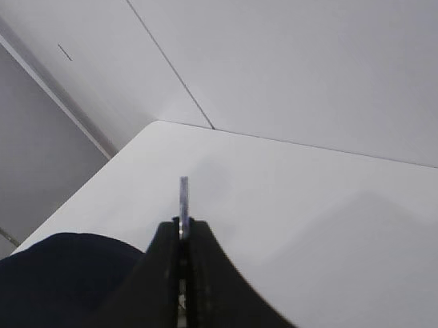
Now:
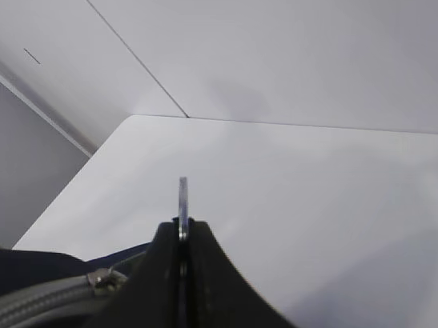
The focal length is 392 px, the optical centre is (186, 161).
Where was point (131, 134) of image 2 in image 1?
[154, 139]
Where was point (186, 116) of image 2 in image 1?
[212, 127]
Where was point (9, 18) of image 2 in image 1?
[48, 13]
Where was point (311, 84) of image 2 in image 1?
[345, 108]
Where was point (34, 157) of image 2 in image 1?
[53, 151]
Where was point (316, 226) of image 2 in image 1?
[338, 253]
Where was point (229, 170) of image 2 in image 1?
[251, 186]
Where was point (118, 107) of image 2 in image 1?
[143, 111]
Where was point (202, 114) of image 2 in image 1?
[227, 127]
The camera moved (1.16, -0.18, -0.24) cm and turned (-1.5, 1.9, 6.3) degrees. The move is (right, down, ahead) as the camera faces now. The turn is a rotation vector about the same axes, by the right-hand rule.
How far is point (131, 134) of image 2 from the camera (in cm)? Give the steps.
Same point in image 1: (154, 139)
Lens distortion: small
Without the rotation = (154, 139) rotated by (1.5, -1.9, -6.3) degrees = (138, 133)
Disparity in x = 138 - 131 = 7 px, too small to triangulate
Depth by eye ≈ 69.8 cm
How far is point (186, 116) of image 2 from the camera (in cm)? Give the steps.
Same point in image 1: (212, 127)
Lens distortion: small
Without the rotation = (212, 127) rotated by (1.5, -1.9, -6.3) degrees = (195, 115)
Disparity in x = 195 - 186 = 9 px, too small to triangulate
Depth by eye ≈ 60.3 cm
